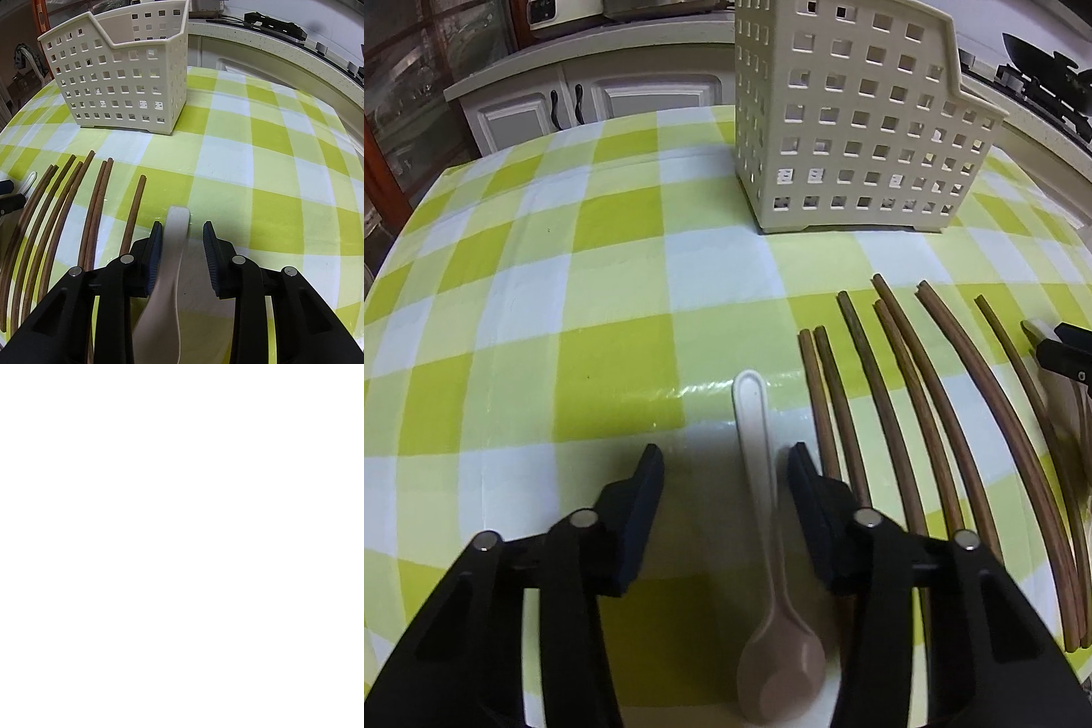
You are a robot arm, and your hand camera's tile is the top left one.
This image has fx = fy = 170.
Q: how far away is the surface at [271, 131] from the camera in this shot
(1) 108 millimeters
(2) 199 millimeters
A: (2) 199 millimeters
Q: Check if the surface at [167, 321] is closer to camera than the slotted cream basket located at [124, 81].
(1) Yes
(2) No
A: (1) Yes
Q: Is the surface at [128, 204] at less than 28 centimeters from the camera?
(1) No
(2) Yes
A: (2) Yes
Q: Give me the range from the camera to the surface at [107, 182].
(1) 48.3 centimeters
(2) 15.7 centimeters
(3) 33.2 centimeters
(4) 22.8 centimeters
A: (2) 15.7 centimeters
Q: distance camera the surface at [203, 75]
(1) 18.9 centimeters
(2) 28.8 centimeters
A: (2) 28.8 centimeters
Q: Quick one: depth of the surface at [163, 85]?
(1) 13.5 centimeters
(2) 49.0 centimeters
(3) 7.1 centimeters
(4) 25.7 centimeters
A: (1) 13.5 centimeters
